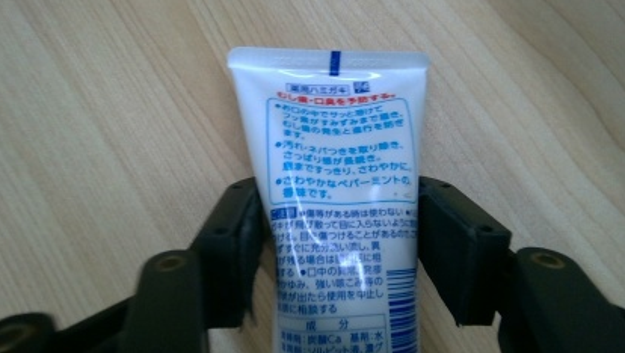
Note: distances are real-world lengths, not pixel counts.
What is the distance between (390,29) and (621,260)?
10.9 centimetres

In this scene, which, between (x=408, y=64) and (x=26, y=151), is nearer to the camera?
(x=408, y=64)

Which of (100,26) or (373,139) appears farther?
(100,26)

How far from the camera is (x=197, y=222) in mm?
109

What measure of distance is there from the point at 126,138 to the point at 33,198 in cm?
3.7

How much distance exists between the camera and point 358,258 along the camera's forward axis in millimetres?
76

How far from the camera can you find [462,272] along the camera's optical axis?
70 millimetres

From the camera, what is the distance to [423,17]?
11.5 centimetres

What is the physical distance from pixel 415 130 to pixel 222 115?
64 millimetres

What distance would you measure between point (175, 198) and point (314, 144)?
0.057m

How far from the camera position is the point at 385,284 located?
0.249ft

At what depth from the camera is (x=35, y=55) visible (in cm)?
11.3

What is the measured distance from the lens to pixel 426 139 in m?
0.112

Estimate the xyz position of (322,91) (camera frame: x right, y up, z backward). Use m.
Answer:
(0.002, 0.022, -0.083)

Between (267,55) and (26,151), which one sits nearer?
(267,55)

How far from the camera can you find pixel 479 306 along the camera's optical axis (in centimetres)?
7.1

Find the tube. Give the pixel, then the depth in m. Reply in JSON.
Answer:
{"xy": [343, 184], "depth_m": 0.079}

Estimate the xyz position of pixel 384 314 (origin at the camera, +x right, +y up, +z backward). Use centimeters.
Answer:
(1.6, -3.1, -7.5)
